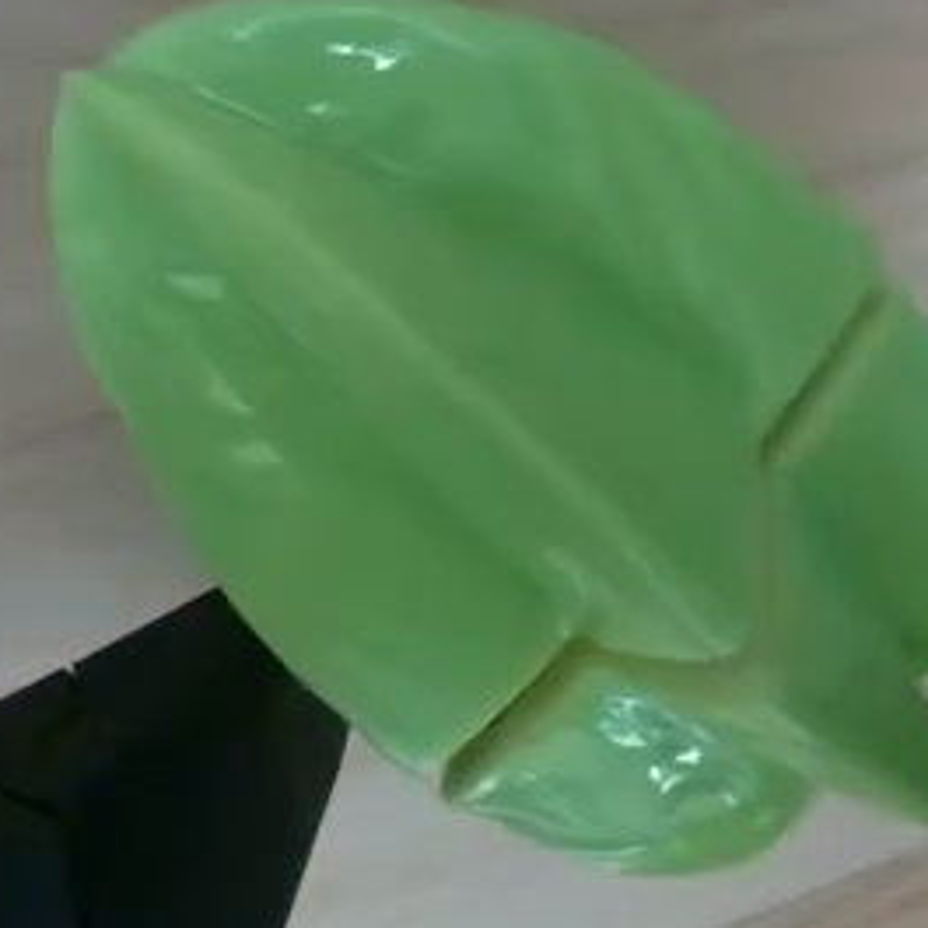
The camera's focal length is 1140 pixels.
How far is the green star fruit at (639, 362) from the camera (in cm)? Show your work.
Real span ~ 5.5 cm
Edges: (250, 622), (850, 222)
Span in pixels = sqrt((850 - 250)**2 + (622 - 222)**2) = 721 px
Depth = focal length * real span / span in pixels = 1140 * 5.5 / 721 = 8.7 cm
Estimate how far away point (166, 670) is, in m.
0.081
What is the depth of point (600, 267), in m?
0.082
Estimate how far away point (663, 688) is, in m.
0.083
